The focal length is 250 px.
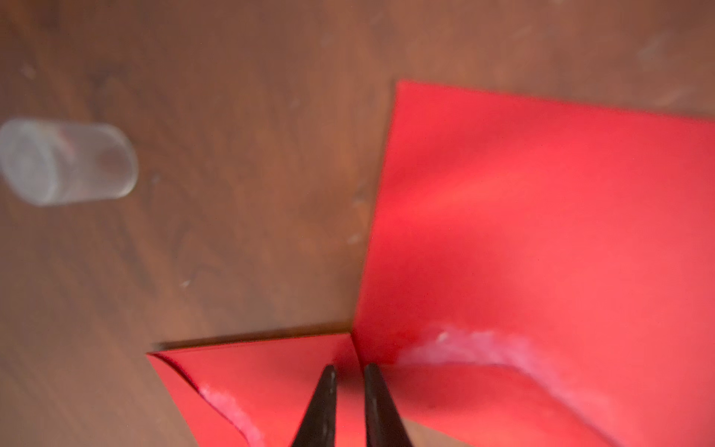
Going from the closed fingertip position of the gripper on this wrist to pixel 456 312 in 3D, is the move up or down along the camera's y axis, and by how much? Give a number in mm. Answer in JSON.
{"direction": "up", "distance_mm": 25}

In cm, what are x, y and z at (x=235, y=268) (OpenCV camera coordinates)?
(-4.8, 1.6, 10.2)

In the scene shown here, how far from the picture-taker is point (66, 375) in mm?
161

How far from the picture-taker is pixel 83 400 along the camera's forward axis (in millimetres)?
165

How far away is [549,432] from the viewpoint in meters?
0.084

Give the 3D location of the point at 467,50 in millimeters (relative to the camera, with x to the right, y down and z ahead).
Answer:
(29, -42, 64)

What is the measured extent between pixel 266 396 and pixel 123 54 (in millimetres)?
142

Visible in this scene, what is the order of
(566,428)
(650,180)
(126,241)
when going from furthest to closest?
(126,241), (566,428), (650,180)

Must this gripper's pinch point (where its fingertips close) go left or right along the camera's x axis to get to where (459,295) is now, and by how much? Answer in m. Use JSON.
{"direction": "right", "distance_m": 0.034}

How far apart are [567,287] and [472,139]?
48mm

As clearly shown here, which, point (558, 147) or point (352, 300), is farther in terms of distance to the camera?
point (352, 300)

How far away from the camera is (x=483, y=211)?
0.072 metres

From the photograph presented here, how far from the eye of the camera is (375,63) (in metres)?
0.070

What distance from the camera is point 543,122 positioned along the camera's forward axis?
0.065 metres

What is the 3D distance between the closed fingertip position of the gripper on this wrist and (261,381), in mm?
50

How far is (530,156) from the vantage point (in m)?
0.067

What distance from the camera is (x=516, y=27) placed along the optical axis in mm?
60

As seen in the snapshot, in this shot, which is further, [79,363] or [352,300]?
[79,363]

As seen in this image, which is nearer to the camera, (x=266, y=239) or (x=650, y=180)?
(x=650, y=180)

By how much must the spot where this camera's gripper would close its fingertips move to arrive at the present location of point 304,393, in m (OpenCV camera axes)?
(-0.021, 0.018, 0.015)

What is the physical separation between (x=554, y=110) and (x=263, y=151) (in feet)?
0.278

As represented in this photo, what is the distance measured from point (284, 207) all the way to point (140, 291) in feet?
0.299

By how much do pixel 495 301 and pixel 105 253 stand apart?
168 millimetres

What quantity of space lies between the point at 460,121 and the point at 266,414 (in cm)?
14.4

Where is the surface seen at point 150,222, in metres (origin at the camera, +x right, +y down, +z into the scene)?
(-0.087, -0.002, 0.107)

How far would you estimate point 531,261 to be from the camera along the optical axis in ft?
0.234

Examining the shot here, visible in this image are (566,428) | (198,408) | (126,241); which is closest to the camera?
(566,428)
